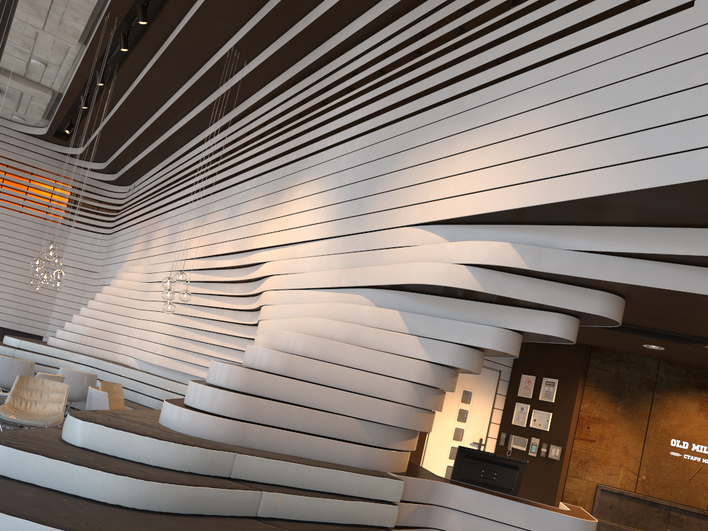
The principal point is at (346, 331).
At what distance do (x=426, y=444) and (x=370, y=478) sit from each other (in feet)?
8.90

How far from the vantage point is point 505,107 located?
14.4 feet

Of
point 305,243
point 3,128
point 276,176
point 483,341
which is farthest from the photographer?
point 3,128

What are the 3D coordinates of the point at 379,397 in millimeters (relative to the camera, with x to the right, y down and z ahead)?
(251, 501, 4642)

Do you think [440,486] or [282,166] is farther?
[282,166]

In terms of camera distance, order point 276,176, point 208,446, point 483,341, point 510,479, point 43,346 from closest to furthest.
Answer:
point 208,446, point 483,341, point 510,479, point 276,176, point 43,346

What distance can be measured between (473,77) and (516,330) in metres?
2.02

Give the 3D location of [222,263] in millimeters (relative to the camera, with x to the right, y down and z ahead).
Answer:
(-1758, -970, 8645)

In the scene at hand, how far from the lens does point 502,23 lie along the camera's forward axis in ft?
15.7

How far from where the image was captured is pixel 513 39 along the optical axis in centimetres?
451

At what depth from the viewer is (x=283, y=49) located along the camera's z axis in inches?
303

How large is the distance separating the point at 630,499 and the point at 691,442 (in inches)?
34.4

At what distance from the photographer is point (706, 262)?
372 cm

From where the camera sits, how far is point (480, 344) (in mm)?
4551

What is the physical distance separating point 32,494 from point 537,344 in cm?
574

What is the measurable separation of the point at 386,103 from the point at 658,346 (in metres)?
3.50

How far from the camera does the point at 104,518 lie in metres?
3.08

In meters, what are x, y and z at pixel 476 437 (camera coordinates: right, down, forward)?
(1.54, 1.27, 7.29)

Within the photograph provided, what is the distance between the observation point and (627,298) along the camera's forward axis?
14.1ft

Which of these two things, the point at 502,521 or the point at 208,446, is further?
the point at 502,521

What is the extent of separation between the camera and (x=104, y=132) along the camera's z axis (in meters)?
13.8

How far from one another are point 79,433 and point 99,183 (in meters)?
14.9
